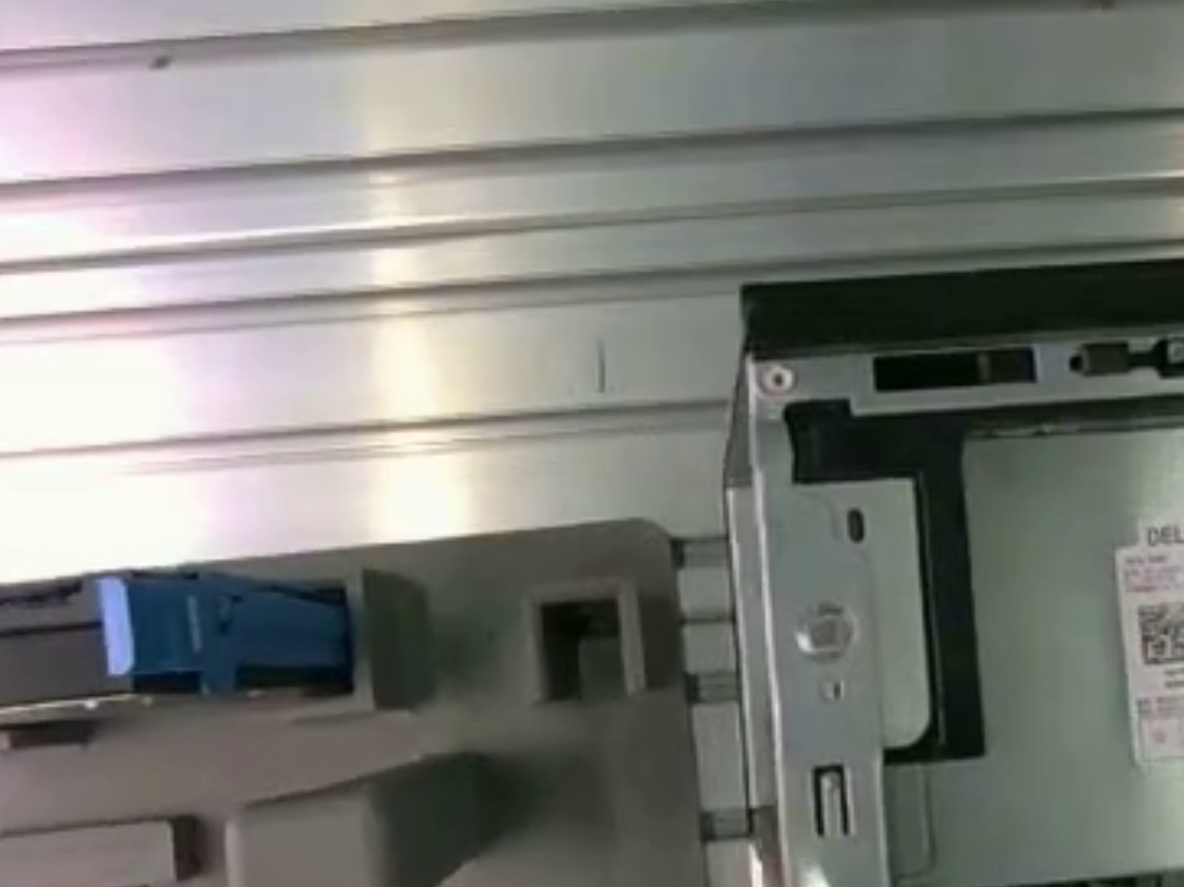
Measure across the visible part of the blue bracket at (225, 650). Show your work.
Actual size ~ 2.2 cm
Endpoints: (225, 577), (225, 692)
Apparent size = 692 - 577 = 115 px
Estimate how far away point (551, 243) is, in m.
0.385
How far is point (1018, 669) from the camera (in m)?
0.220
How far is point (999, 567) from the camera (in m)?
0.221
